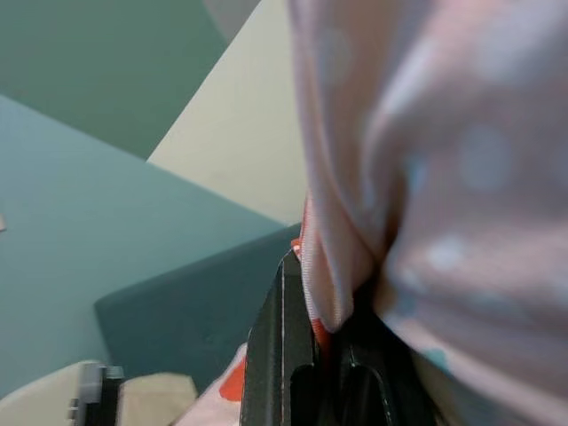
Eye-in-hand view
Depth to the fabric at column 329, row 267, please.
6.6 centimeters
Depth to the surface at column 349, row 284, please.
6.8 centimeters
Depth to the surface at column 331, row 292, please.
6.8 centimeters
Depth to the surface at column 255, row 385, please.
6.6 centimeters
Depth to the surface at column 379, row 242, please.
6.7 centimeters
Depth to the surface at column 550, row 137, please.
5.6 centimeters
